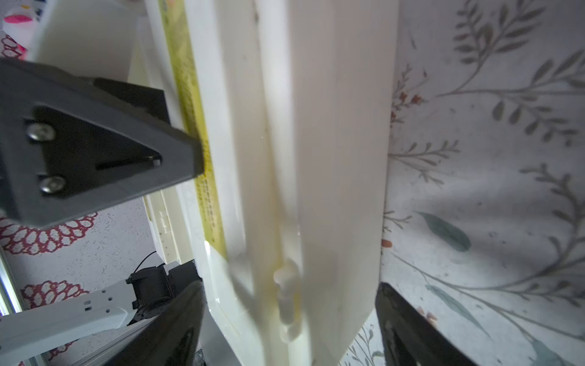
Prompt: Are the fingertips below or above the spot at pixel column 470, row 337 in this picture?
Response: above

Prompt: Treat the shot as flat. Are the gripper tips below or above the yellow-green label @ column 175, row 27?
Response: below

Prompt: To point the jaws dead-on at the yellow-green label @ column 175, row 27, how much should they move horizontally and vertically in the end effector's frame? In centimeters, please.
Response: left 4.7 cm, up 10.2 cm

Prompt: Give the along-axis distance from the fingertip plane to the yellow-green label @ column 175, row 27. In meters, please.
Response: 0.036 m

